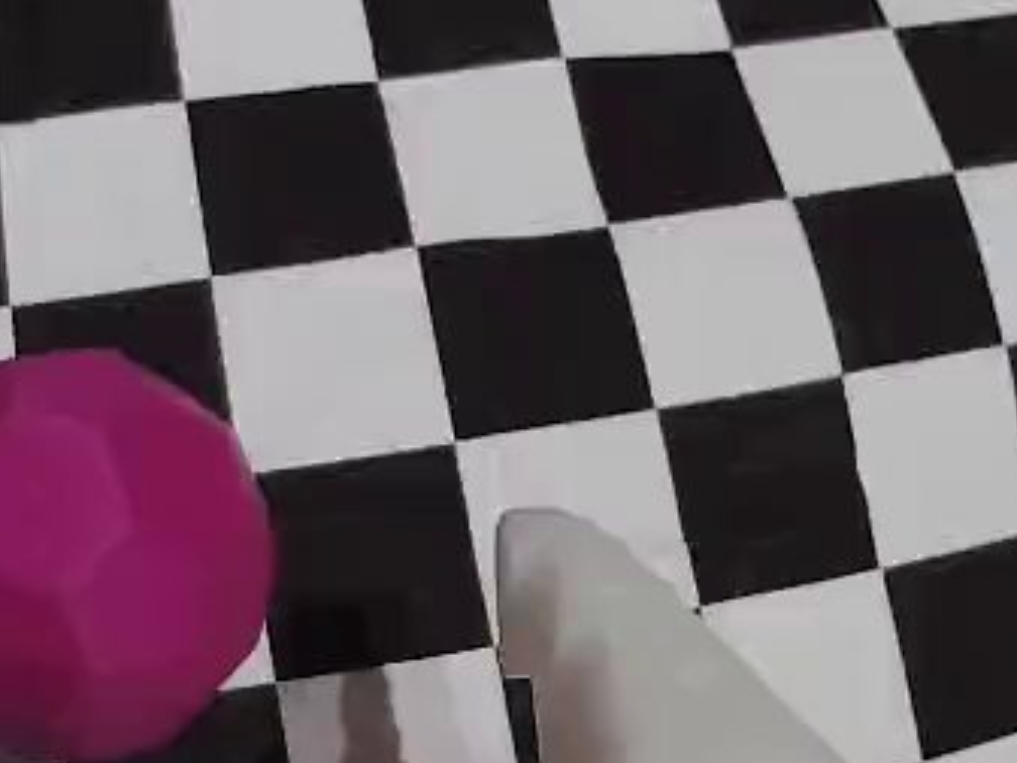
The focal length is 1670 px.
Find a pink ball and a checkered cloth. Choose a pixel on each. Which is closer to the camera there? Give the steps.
Pink ball: at (68, 552), depth ≈ 11.6 cm
Checkered cloth: at (579, 31), depth ≈ 17.5 cm
Comparison: 11.6 < 17.5
Answer: pink ball
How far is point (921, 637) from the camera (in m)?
0.150
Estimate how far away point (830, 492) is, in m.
0.155
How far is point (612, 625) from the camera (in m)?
0.102
